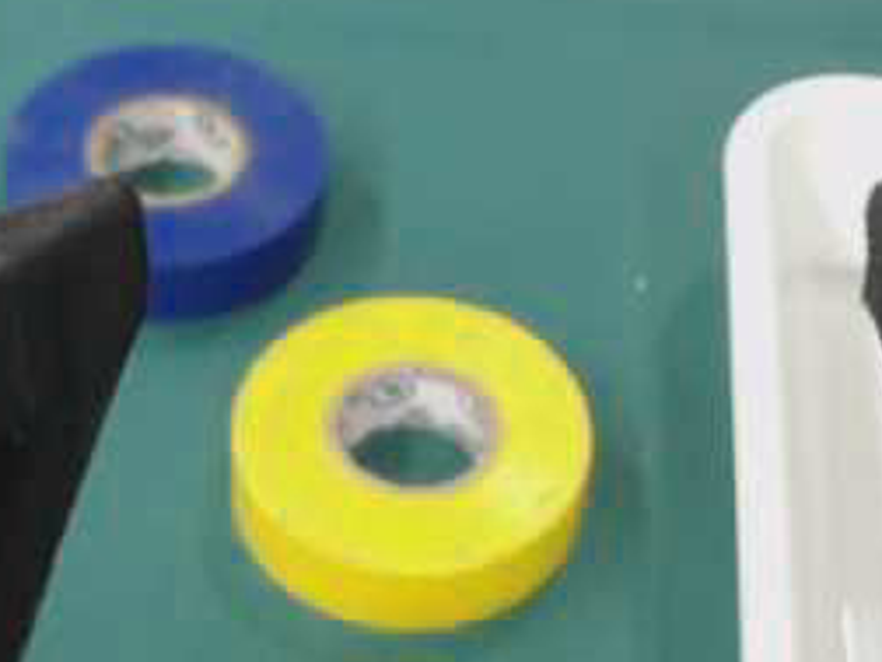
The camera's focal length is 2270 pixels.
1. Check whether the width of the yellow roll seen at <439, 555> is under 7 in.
yes
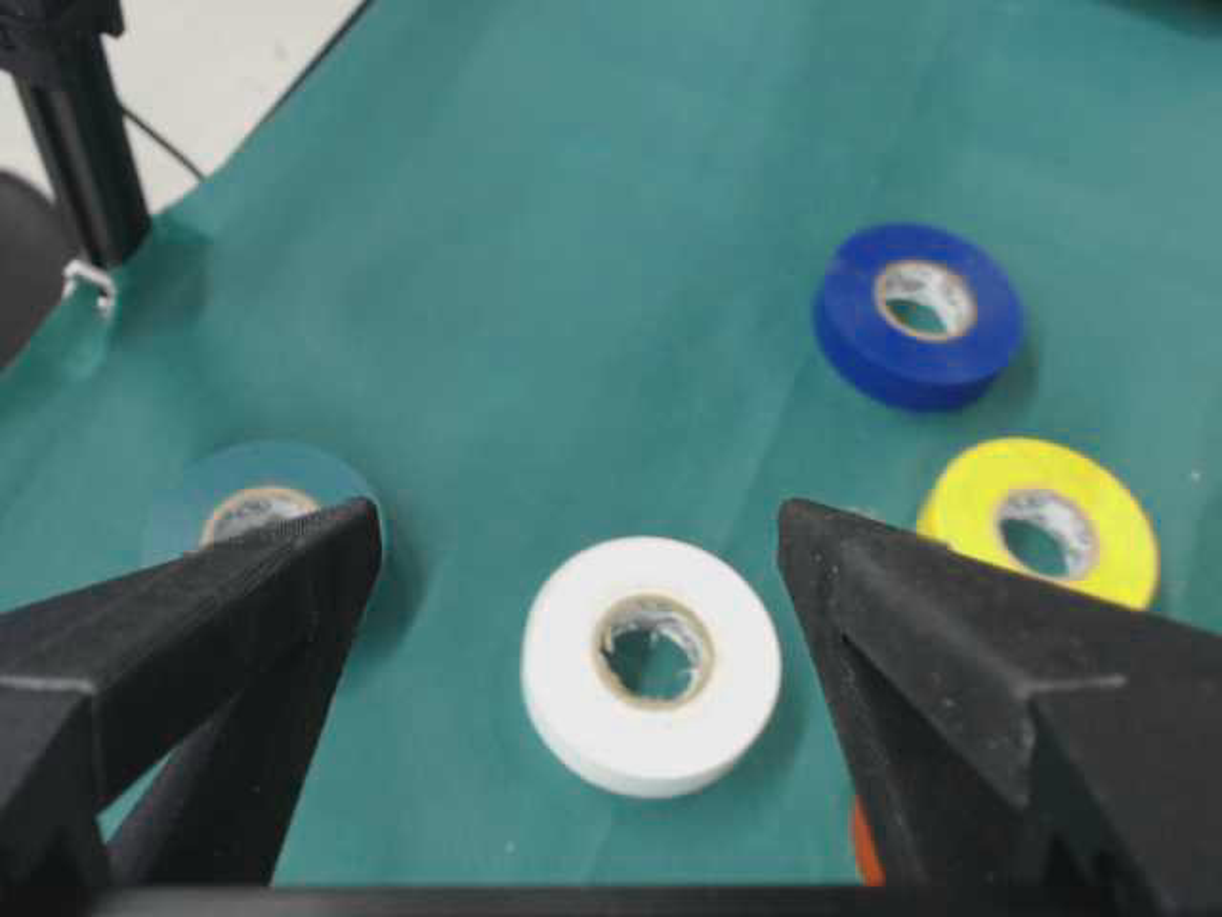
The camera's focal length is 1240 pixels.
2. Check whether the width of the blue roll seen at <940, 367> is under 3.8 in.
yes
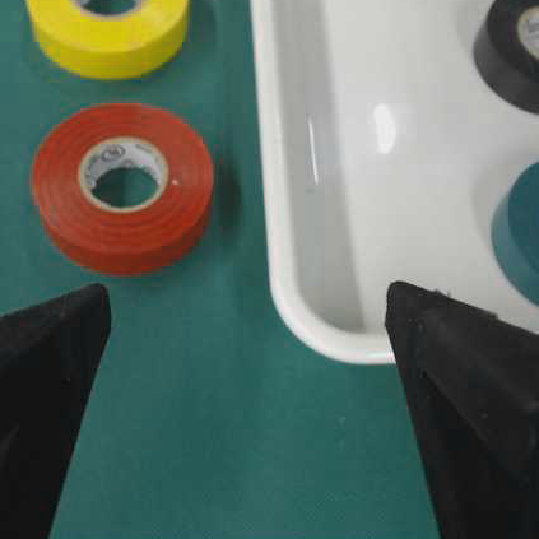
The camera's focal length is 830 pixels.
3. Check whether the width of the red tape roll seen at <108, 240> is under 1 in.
no
